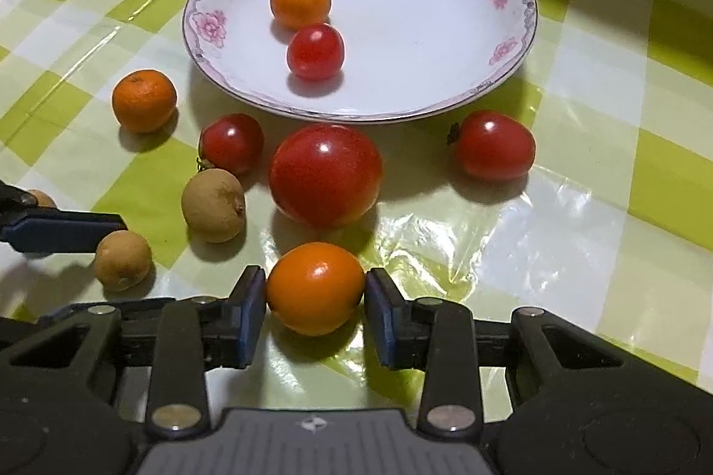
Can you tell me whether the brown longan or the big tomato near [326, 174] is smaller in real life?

brown longan

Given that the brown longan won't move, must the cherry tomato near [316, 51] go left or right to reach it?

left

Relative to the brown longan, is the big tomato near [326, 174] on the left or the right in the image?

right

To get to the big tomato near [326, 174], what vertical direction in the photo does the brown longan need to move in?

up

